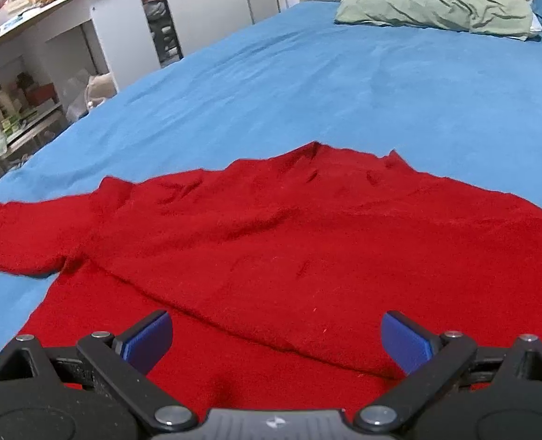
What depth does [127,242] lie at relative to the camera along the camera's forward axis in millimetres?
295

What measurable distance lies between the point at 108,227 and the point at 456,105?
0.450m

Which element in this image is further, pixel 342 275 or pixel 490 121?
pixel 490 121

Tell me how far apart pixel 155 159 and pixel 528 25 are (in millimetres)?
928

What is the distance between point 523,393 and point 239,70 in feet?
2.283

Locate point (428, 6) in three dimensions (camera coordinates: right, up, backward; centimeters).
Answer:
(43.0, 59.6, -75.6)

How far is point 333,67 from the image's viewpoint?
0.585m

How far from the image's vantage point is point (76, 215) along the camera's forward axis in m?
0.353

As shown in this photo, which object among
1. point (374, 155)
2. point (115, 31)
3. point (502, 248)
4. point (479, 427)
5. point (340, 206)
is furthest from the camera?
point (115, 31)

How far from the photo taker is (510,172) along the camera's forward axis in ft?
0.927

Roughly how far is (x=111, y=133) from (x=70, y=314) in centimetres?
36.8

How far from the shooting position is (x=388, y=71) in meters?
0.535

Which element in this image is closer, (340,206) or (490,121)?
(340,206)

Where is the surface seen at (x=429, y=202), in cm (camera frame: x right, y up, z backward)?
(13.3, 1.6, -27.0)

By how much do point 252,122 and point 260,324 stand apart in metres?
0.308

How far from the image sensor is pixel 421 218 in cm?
25.8

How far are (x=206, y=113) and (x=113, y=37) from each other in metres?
0.598

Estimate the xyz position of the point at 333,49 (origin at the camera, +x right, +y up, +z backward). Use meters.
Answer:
(0.134, 0.372, -0.684)

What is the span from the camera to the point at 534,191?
256mm

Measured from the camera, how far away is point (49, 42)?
872mm

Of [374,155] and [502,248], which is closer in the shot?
[502,248]

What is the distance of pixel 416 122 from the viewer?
0.383 meters

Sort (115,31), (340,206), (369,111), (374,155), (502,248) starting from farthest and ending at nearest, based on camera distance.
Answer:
(115,31), (369,111), (374,155), (340,206), (502,248)
